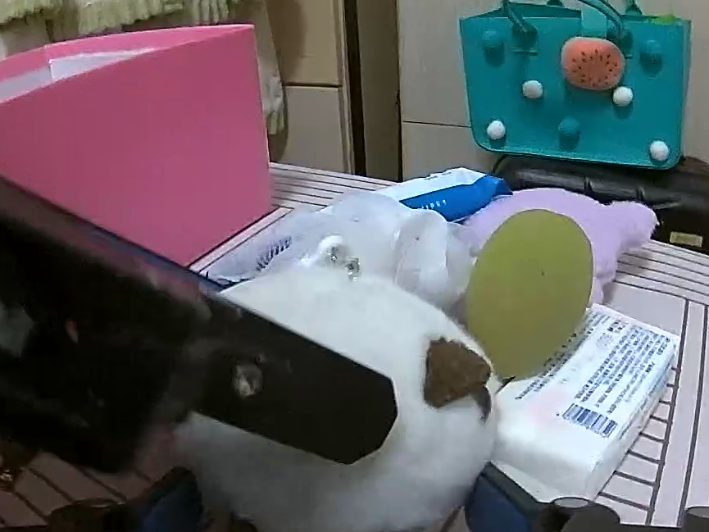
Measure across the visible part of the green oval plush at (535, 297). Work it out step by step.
Real size ≈ 3.7 cm
Edges: (471, 274), (583, 315)
Apparent size = sqrt((583 - 471)^2 + (315 - 274)^2) = 119 px
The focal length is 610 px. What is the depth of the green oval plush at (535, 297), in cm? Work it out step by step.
Depth = focal length * real size / apparent size = 610 * 3.7 / 119 = 19.0 cm
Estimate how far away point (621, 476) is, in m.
0.170
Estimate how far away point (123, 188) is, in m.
0.243
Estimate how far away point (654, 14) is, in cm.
71.7
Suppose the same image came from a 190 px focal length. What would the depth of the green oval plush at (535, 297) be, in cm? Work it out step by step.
Depth = focal length * real size / apparent size = 190 * 3.7 / 119 = 5.9 cm
